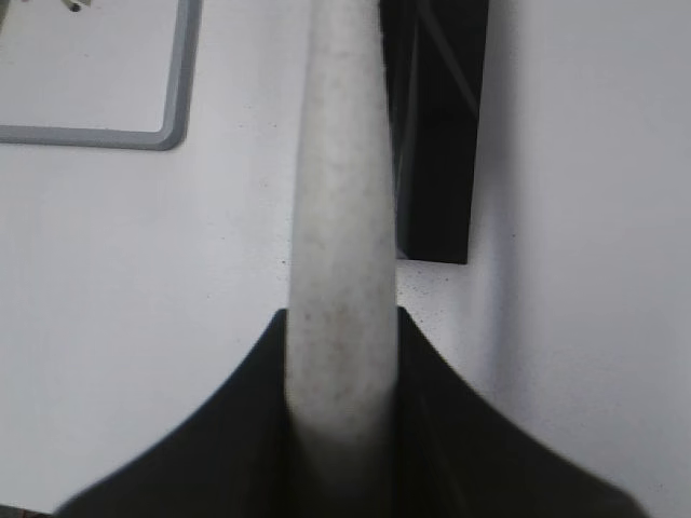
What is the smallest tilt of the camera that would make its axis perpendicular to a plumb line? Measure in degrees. about 80 deg
